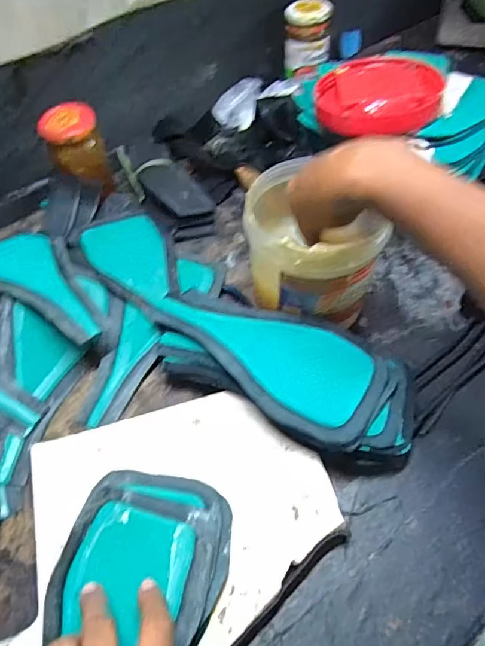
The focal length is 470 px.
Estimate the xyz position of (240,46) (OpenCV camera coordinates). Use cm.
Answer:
(-0.3, -39.6, 68.8)

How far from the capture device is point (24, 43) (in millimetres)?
521

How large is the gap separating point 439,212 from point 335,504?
218 mm

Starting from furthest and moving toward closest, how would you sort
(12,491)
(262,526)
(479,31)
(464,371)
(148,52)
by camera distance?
(479,31) → (148,52) → (464,371) → (12,491) → (262,526)

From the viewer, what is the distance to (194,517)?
1.091 feet

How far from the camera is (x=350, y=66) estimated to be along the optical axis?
19.28 inches

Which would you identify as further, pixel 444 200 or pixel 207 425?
pixel 207 425

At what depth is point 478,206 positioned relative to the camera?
277mm

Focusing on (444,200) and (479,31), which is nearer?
(444,200)

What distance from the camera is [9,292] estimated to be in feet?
1.46

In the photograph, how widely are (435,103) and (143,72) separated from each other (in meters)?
0.38

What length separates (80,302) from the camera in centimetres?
43.7

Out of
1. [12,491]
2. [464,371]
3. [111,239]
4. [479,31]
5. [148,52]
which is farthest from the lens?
[479,31]

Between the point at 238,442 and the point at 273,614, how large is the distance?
12.3cm

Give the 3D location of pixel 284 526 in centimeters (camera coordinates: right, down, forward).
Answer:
(3.1, 14.8, 34.2)

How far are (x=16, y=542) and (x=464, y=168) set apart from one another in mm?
518

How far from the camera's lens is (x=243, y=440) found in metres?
0.39

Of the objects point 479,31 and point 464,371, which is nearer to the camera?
point 464,371

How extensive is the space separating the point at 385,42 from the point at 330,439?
2.562ft

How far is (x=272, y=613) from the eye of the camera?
1.032ft

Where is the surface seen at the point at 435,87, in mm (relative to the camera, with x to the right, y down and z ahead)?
(179, -219, 449)

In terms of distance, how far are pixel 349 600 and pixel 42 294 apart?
35.7 centimetres

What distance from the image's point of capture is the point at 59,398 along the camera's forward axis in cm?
43.5
